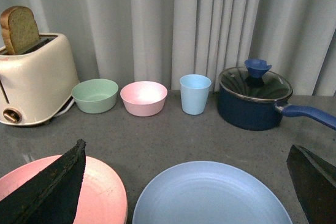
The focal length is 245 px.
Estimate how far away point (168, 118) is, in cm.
60.3
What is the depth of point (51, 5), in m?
0.631
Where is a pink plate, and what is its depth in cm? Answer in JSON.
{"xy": [101, 191], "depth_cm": 39.9}
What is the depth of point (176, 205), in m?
0.385
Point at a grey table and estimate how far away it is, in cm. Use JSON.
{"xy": [153, 137], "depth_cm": 54.2}
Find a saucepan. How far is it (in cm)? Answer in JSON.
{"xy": [254, 100], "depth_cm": 51.7}
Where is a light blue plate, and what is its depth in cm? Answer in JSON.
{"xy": [214, 208], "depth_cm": 38.2}
